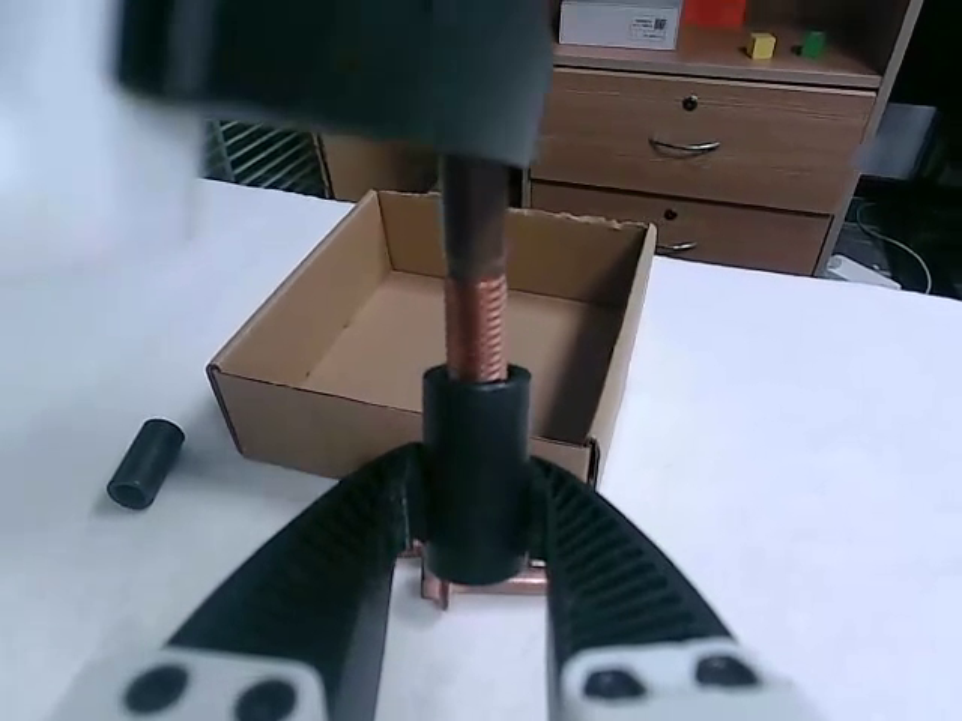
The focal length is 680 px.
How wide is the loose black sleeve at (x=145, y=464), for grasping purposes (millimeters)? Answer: 18 millimeters.
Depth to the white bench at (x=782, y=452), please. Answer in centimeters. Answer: 30.0 centimeters.
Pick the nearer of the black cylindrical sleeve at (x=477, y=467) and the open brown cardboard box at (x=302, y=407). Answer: The black cylindrical sleeve.
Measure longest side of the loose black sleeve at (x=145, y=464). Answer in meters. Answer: 0.038 meters.
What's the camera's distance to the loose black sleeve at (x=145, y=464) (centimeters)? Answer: 27.4 centimeters.
